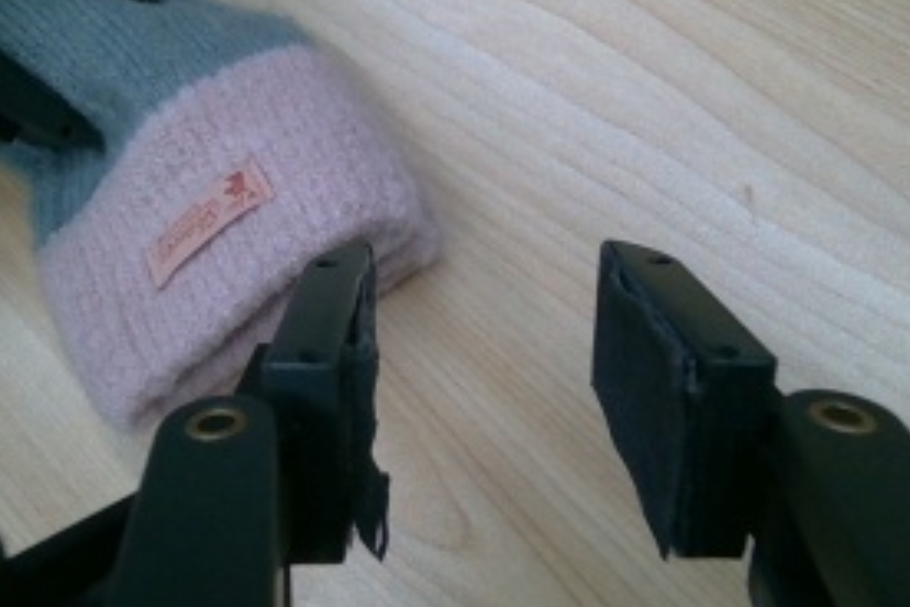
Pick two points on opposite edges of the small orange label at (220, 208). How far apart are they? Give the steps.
True span ≈ 3.3 cm
Opposite edges: (149, 266), (262, 175)
Span in pixels = √((262 − 149)² + (266 − 175)²) = 145 px
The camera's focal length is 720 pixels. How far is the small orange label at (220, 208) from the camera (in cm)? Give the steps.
Depth = focal length × true span ÷ span in pixels = 720 × 3.3 ÷ 145 = 16.4 cm
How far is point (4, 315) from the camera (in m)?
0.187
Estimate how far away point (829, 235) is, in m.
0.162
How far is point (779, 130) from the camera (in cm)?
17.1
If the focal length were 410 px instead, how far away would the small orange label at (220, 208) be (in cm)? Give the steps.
Depth = focal length × true span ÷ span in pixels = 410 × 3.3 ÷ 145 = 9.3 cm
